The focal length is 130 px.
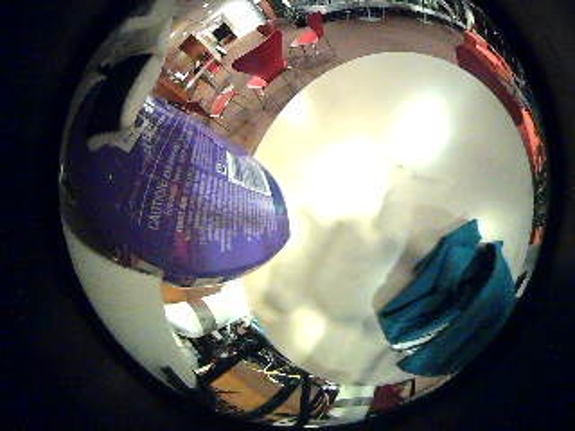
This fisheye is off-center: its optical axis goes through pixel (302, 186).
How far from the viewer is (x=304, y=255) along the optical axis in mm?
208

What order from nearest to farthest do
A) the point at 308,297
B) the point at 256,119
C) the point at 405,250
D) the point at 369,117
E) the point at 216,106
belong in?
the point at 405,250, the point at 308,297, the point at 369,117, the point at 216,106, the point at 256,119

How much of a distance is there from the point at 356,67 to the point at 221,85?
359.7 centimetres

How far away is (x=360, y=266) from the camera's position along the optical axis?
0.566 feet

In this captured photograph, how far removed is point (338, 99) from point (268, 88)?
1.94m

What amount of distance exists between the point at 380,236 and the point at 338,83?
34.7cm

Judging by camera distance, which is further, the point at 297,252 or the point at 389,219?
the point at 297,252

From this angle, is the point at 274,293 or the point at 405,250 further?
the point at 274,293

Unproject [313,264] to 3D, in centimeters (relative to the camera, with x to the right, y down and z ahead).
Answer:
(1.6, 13.9, 19.8)

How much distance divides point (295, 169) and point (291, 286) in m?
0.22

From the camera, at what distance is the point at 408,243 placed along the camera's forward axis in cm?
15.5

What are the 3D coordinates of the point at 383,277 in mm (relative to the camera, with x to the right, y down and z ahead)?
(119, 146, 154)

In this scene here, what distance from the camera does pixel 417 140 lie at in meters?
0.19

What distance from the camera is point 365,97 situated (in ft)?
0.82

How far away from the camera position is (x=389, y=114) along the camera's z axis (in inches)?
8.72

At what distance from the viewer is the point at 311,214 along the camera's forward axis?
22.4 cm

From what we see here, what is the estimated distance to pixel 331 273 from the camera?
0.18m

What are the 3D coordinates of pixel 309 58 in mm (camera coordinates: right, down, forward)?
(95, -1833, 1590)

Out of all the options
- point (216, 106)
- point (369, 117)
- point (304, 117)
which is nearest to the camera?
point (369, 117)

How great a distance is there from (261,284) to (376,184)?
0.28m

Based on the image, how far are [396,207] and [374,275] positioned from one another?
0.11 meters

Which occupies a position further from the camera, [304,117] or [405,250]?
[304,117]

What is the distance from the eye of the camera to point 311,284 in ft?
0.62
